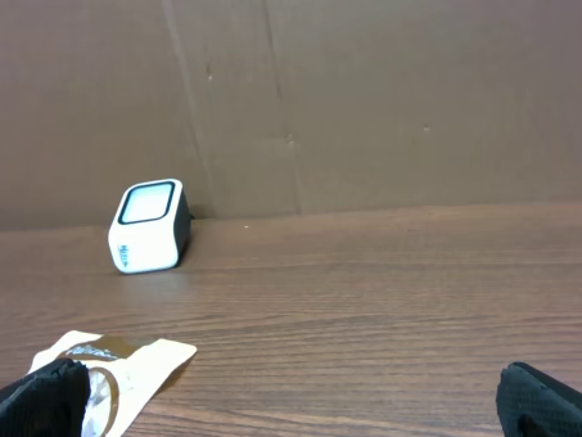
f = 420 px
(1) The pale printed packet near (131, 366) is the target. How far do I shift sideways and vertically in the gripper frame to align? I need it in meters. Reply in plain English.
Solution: The alignment correction needed for the pale printed packet near (131, 366) in the gripper frame is 0.160 meters to the left and 0.208 meters down.
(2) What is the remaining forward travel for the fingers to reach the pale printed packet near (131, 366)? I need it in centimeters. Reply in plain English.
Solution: Along the tool axis, the pale printed packet near (131, 366) sits beyond the tool tip by 22.8 centimeters.
